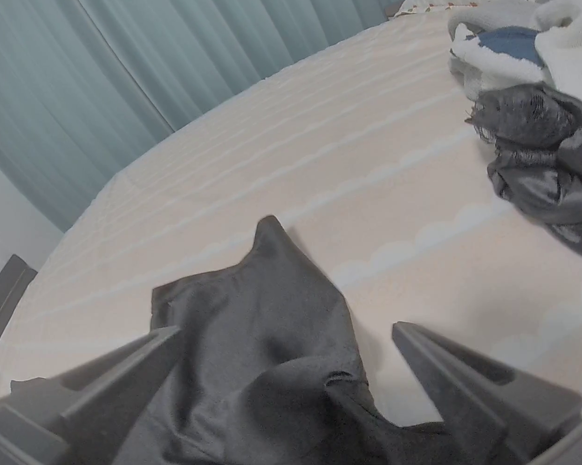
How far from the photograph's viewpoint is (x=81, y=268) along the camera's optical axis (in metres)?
0.386

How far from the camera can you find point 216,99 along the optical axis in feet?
3.767

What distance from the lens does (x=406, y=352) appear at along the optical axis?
8.7cm

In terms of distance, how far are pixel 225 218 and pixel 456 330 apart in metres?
0.220

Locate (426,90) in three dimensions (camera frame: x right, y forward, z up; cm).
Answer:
(16.6, 23.8, 16.7)

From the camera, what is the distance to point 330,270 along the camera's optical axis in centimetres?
15.1

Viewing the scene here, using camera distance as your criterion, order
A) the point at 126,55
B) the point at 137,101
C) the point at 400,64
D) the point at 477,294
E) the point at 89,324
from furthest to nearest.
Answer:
the point at 137,101
the point at 126,55
the point at 400,64
the point at 89,324
the point at 477,294

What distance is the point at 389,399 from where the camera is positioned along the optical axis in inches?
3.59

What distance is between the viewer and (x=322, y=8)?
0.878 meters

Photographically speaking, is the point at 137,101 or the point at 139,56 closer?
the point at 139,56

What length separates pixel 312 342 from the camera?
11.6cm

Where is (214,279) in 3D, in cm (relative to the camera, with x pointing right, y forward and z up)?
(-5.6, 17.3, -3.6)

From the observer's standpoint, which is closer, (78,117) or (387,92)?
(387,92)

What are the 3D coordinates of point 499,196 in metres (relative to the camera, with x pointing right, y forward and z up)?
(0.131, 0.123, 0.019)

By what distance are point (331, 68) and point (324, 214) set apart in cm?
48.4

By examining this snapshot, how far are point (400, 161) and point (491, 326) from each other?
14.1 centimetres

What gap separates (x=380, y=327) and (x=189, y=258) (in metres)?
0.188

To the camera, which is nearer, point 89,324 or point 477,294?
point 477,294

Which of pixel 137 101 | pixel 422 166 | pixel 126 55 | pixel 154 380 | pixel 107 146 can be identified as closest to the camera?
pixel 154 380

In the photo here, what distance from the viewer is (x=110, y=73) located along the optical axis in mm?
952

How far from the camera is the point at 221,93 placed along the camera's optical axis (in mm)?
1127

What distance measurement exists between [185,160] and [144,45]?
1016 millimetres

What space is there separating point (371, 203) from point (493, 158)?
97 mm
